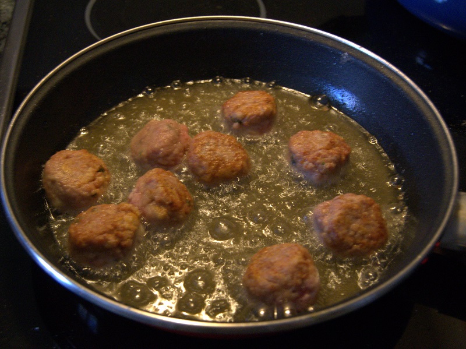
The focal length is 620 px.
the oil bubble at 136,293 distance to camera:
36.1 centimeters
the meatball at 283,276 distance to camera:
34.5 centimeters
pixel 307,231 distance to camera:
39.0 centimeters
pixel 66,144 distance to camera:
44.2 centimeters
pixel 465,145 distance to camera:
45.5 centimeters
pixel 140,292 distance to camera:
36.2 centimeters
